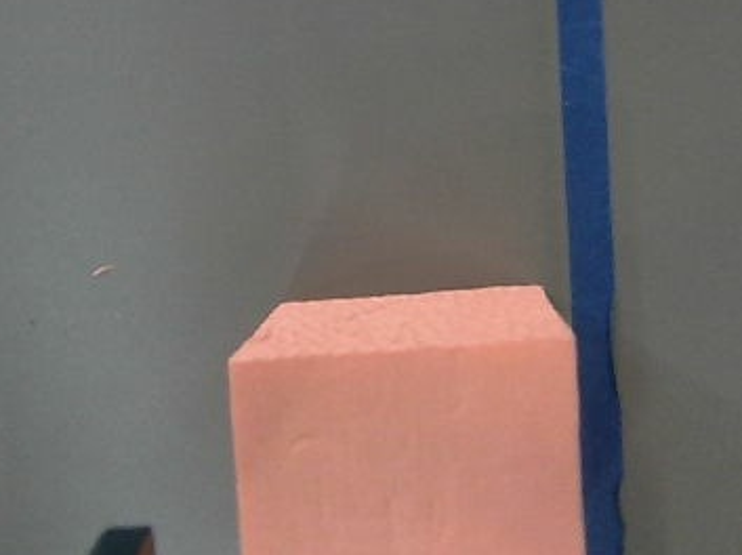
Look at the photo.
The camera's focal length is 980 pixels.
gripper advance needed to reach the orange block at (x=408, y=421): 0.6 cm
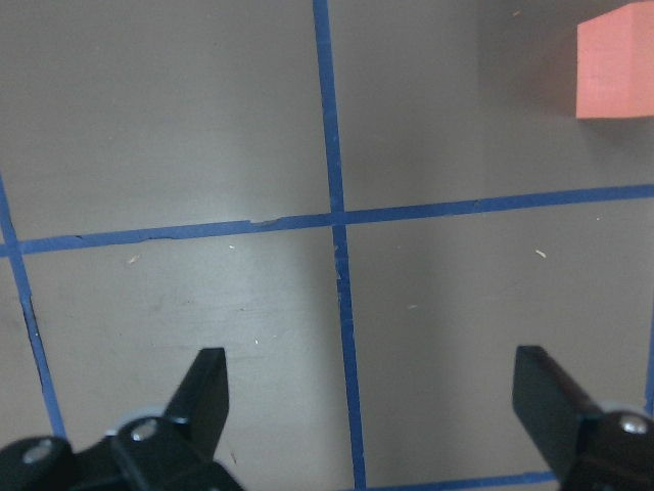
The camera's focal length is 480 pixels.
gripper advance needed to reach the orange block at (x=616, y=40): 15.5 cm
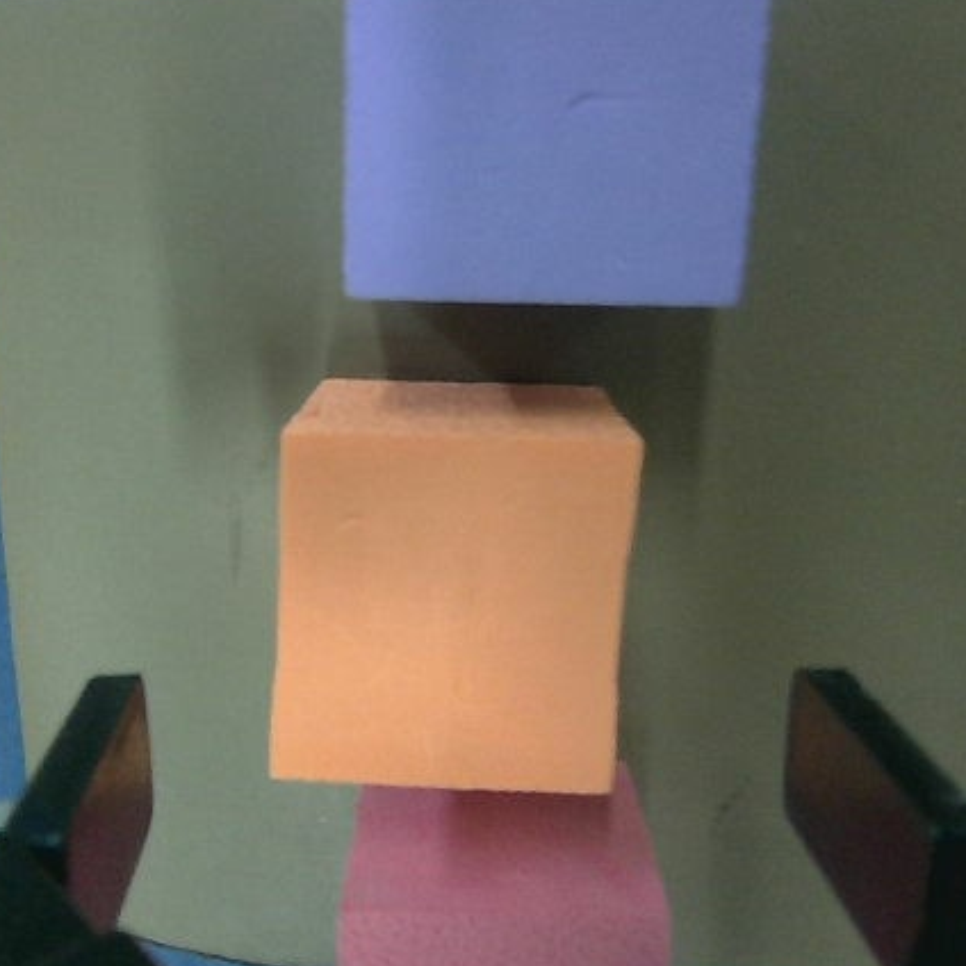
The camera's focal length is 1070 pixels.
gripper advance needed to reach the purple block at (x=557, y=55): 1.2 cm
